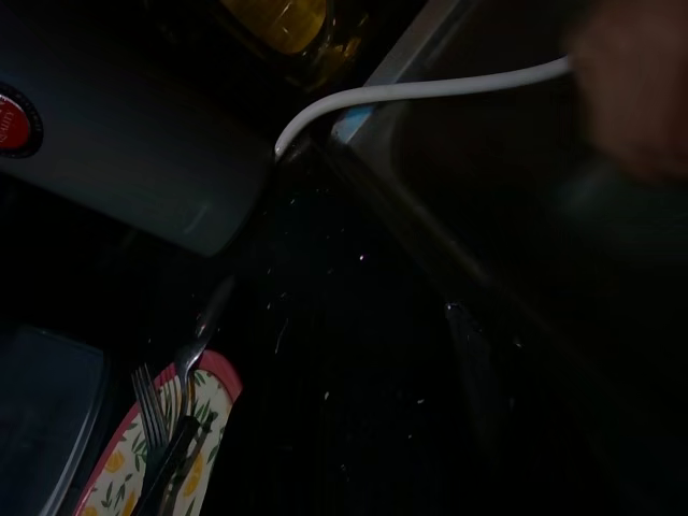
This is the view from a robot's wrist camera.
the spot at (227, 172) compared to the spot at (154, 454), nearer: the spot at (154, 454)
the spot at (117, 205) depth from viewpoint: 0.30 m
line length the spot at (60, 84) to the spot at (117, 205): 0.08 m
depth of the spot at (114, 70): 0.27 m
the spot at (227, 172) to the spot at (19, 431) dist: 0.27 m
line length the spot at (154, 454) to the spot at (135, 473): 0.03 m
